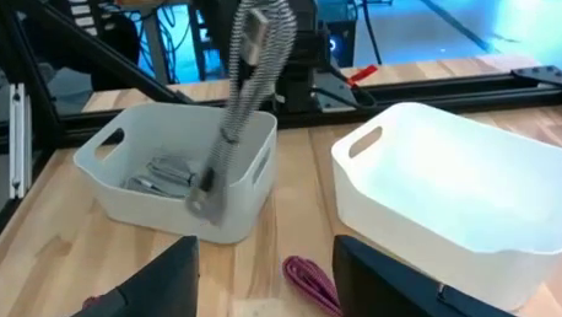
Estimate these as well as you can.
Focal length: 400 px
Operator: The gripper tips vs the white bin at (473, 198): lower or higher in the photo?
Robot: The gripper tips are lower in the photo.
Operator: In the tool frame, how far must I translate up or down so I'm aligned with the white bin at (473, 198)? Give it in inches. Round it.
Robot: The gripper should go 4 inches down.
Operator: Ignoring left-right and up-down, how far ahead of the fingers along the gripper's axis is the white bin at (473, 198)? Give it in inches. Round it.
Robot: The white bin at (473, 198): 11 inches.
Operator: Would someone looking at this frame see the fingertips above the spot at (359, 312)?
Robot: Yes.
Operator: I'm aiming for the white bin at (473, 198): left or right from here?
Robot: I'd say right.
